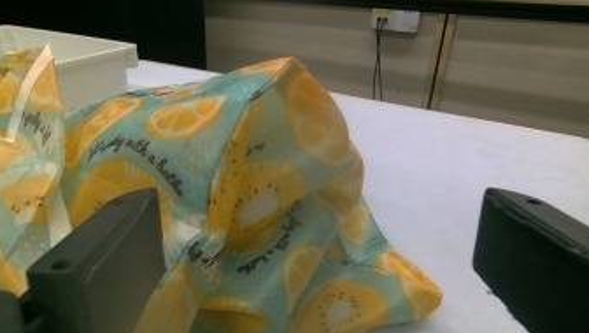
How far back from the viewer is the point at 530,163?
36.5 cm

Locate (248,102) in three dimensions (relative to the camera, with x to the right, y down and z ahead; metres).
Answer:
(-0.016, -0.021, 0.128)

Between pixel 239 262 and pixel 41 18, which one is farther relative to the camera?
pixel 41 18

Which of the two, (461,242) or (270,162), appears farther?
(461,242)

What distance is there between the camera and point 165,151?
131 millimetres

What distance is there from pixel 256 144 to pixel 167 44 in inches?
51.10

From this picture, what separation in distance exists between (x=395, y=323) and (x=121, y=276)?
0.557 ft

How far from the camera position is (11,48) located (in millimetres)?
567

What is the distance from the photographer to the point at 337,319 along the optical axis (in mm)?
187

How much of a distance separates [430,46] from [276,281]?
1527 mm

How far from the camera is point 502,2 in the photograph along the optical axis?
102.1 centimetres

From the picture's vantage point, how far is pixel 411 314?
0.198m

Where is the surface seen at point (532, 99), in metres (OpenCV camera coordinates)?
(0.874, -0.248, 1.432)

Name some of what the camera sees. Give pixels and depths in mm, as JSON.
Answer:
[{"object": "cloth", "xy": [248, 190], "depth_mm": 136}]

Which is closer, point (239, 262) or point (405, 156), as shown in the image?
point (239, 262)

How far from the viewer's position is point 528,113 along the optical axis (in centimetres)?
145.5

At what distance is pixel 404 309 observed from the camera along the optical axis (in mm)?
196

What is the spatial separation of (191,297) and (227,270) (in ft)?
0.096
